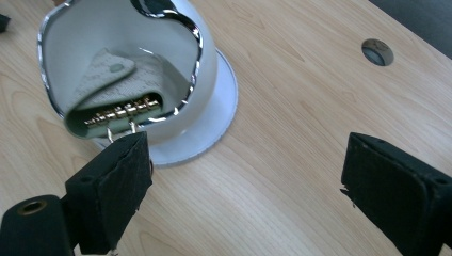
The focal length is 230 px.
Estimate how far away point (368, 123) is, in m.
0.283
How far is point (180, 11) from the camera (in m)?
0.155
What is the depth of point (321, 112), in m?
0.279
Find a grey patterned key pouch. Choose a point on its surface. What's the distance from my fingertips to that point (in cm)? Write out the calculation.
Where the fingertips would meet: pixel (243, 141), depth ~ 11.2 cm
Grey patterned key pouch: pixel (122, 95), depth ~ 15.0 cm
Ahead = object depth - fingertip depth = 15.0 - 11.2 = 3.8 cm
Right of the fingertips ~ -7.6 cm
Down from the fingertips ~ -2.7 cm
Straight-line distance = sqrt(ahead**2 + right**2 + down**2) = sqrt(3.8**2 + (-7.6)**2 + (-2.7)**2) = 8.9 cm
